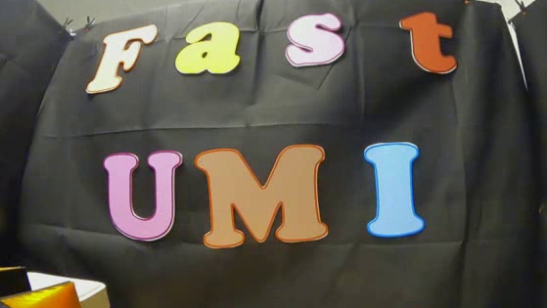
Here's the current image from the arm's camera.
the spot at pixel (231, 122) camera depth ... 985 millimeters
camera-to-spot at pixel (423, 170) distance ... 839 millimeters
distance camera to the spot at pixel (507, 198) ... 744 millimeters
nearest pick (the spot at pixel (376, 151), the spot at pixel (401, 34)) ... the spot at pixel (376, 151)
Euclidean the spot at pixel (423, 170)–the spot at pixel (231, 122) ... 589 millimeters
